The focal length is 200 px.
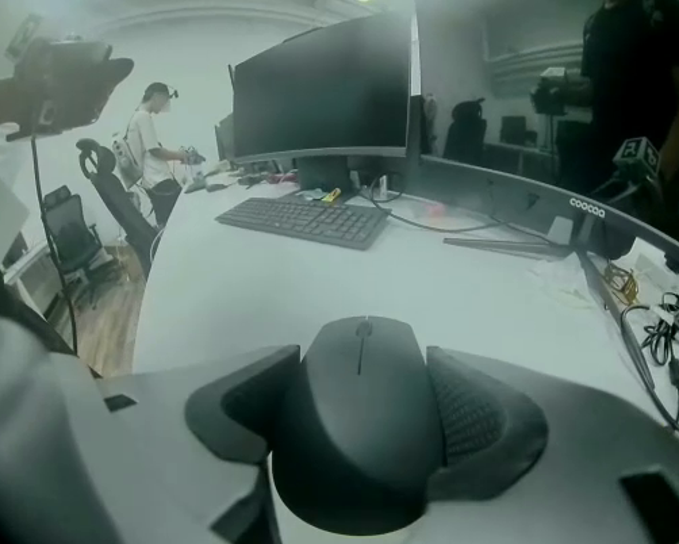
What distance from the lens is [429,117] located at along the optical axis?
287 millimetres

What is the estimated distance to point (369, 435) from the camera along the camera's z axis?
7.2cm

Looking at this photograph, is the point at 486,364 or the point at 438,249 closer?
the point at 486,364

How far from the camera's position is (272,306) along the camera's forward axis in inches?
9.20

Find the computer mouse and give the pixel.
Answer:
[361,421]

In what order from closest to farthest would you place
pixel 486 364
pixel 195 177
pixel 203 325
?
pixel 486 364 < pixel 203 325 < pixel 195 177

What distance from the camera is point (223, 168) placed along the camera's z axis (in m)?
1.86

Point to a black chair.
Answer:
(71, 240)

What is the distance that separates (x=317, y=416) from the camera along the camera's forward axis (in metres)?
0.08

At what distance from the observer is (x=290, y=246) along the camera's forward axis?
0.34 m

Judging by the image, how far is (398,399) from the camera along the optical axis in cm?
8.5

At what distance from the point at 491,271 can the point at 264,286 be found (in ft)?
0.99

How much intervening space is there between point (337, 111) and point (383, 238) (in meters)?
0.31

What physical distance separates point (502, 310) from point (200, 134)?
10.927 feet

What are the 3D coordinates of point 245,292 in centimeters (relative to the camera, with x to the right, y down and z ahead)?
(-12.1, 2.8, 25.7)

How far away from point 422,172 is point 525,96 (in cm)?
28.7

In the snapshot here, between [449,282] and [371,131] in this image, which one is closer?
[449,282]

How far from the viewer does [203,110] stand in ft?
6.42

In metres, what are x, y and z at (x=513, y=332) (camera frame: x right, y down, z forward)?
(0.165, 0.064, 0.156)
